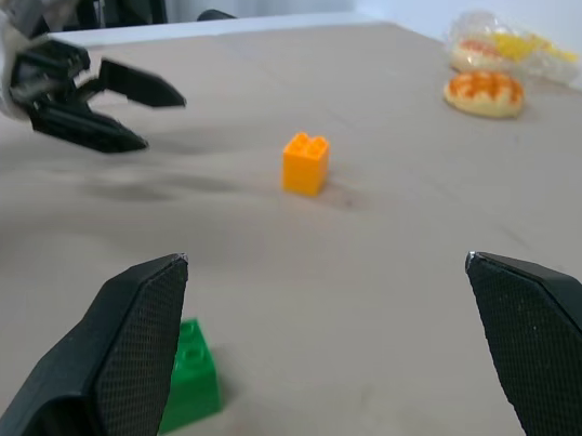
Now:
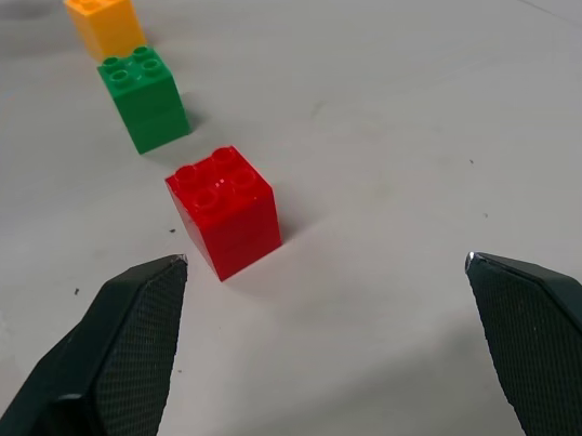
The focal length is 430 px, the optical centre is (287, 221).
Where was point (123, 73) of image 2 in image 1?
hidden
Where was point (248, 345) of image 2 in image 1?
out of view
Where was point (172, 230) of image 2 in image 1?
out of view
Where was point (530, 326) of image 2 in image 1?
on the gripper
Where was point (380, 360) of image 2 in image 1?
out of view
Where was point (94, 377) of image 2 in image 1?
on the gripper
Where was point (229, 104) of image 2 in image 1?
[269, 377]
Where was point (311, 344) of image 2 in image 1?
out of view
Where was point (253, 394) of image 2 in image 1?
out of view
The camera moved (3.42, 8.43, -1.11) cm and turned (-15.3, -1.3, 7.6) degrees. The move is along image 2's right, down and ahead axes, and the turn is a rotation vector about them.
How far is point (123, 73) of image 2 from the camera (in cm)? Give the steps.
Match in image 1: hidden, so can't triangulate
Depth by eye ≈ 20.0 cm
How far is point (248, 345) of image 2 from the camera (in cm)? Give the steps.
Match in image 1: out of view, so can't triangulate
Depth by eye ≈ 14.7 cm
